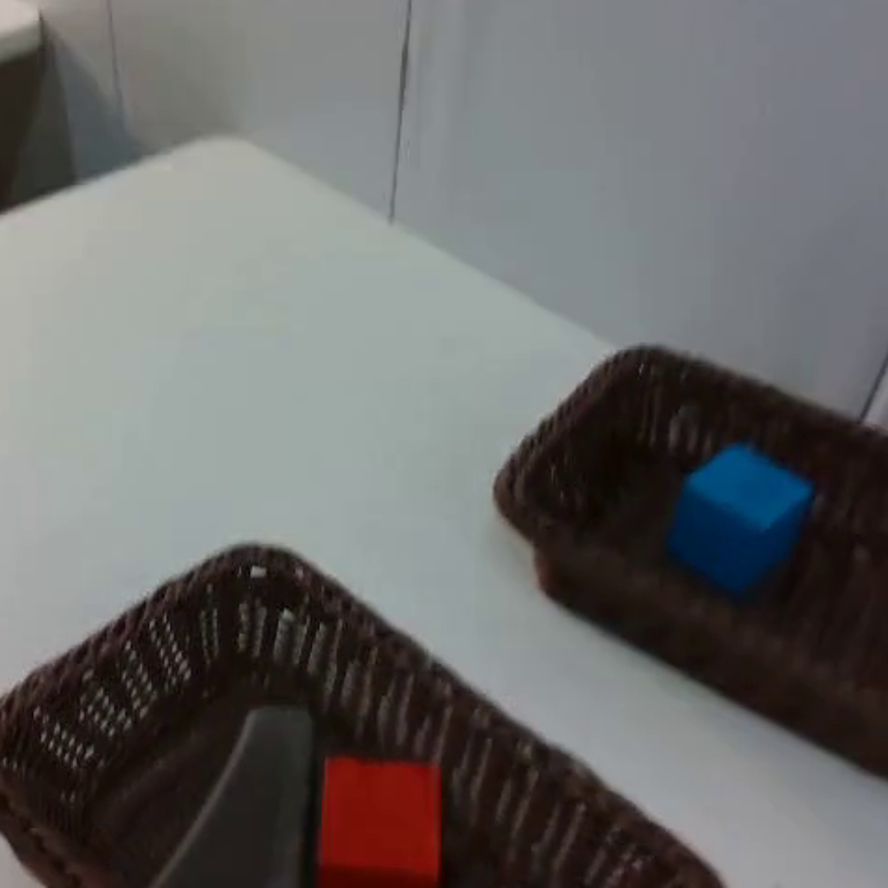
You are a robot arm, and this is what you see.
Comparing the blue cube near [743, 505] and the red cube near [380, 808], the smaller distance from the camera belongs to the red cube.
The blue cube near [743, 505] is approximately 7.0 cm in width.
